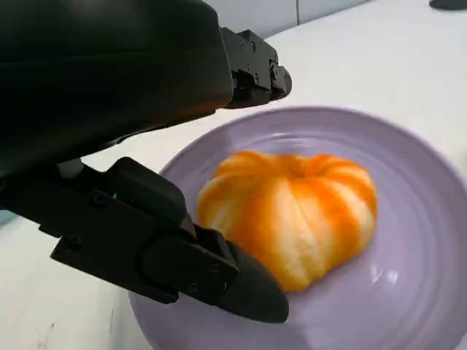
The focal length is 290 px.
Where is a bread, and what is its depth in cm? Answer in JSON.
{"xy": [292, 214], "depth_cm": 13.7}
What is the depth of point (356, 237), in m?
0.142
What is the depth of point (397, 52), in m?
0.284
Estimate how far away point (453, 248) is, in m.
0.142
